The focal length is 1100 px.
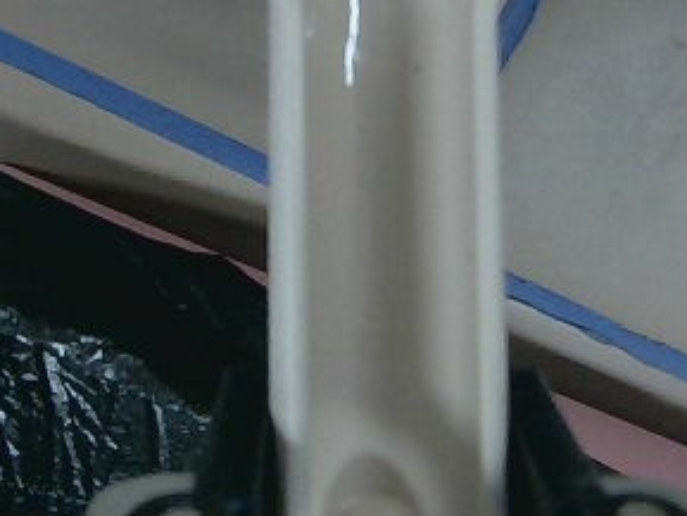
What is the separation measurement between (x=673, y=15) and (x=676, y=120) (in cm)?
3.4

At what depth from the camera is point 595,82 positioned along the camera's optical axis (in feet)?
1.149

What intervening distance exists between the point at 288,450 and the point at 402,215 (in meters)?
0.034

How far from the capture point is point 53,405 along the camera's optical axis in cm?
31.5

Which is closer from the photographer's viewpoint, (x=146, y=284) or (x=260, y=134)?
(x=146, y=284)

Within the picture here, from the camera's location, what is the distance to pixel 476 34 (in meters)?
0.144

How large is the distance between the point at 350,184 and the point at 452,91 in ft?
0.060

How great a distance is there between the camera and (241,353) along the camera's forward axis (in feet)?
1.054

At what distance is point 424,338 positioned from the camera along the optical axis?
0.145 m

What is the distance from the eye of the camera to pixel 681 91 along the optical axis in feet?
1.155

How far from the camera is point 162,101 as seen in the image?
0.349 m

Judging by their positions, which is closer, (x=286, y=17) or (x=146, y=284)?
(x=286, y=17)

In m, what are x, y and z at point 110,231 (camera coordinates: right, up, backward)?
(-0.070, 0.008, -0.330)

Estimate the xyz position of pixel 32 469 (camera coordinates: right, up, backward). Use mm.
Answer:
(-90, -61, -321)

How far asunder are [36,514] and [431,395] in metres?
0.214

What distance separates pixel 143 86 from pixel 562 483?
9.93 inches

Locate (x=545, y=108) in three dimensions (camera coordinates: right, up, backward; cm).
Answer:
(6.5, 4.8, -35.3)

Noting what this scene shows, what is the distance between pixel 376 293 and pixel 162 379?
178mm

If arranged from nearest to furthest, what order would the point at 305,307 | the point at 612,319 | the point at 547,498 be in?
the point at 547,498, the point at 305,307, the point at 612,319

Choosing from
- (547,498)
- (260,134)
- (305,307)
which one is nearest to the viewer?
(547,498)

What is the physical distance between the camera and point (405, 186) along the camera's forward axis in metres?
0.146

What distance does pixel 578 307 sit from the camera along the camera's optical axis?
14.79 inches
